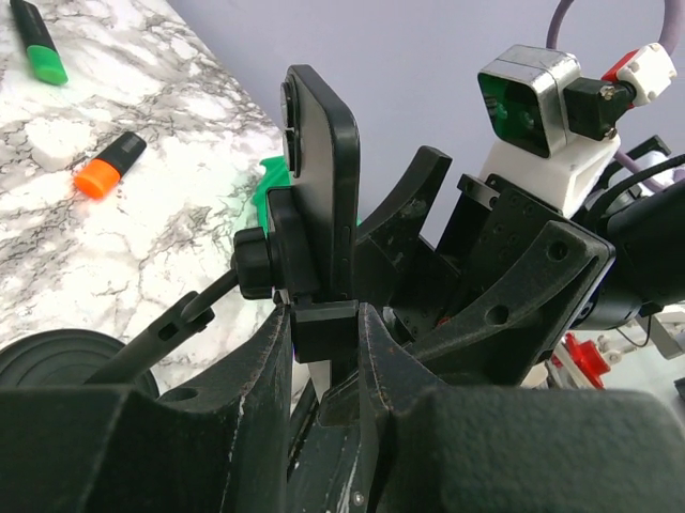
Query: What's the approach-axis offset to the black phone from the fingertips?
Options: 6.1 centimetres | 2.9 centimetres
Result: 2.9 centimetres
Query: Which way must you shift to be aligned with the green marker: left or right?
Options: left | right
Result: left
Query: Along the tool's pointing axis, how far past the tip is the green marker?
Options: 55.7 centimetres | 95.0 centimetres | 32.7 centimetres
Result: 32.7 centimetres
